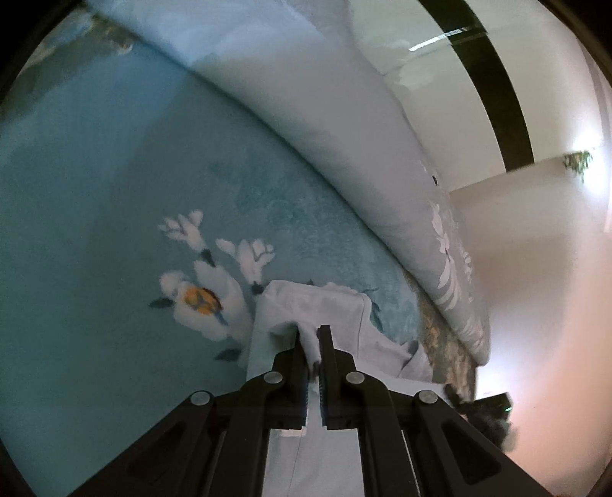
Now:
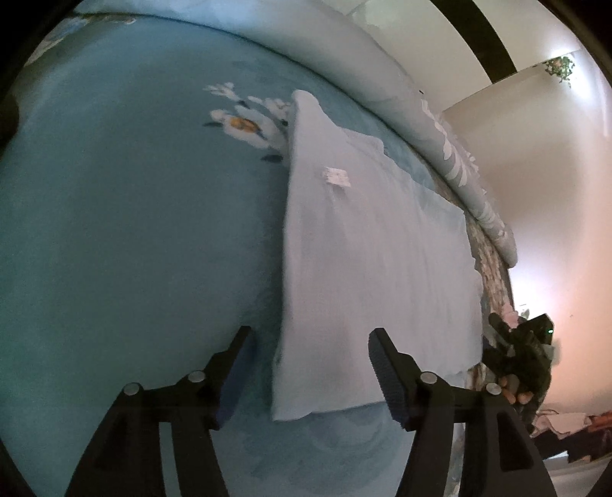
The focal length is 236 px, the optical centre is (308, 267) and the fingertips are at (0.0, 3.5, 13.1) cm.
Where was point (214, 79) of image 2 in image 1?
[178, 204]
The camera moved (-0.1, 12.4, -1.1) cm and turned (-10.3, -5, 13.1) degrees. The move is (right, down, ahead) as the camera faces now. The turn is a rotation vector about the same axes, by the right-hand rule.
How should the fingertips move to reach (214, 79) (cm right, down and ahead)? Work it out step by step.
Match in image 1: (178, 204)
Lens distortion: too large to triangulate
Estimated depth ≈ 15.2 cm
Right of the camera ≈ -8.7 cm
Down from the camera ≈ -17.4 cm
Offset = (right, down, depth) − fingertips = (-8.7, -17.4, 15.2) − (0.0, 3.5, 13.1) = (-8.7, -20.9, 2.1) cm
Between the fingers? no
